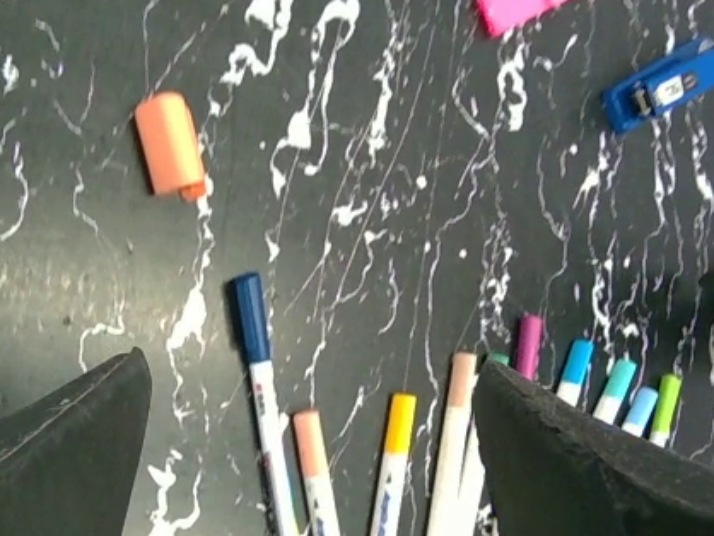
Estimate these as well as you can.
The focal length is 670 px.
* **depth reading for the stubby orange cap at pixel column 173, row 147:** 27.6 centimetres
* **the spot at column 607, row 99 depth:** 47.5 centimetres
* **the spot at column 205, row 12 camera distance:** 31.1 centimetres
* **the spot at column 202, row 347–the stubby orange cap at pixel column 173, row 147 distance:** 8.9 centimetres
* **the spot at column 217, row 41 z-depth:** 31.4 centimetres
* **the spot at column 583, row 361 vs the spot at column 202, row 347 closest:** the spot at column 202, row 347
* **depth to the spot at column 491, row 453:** 13.4 centimetres
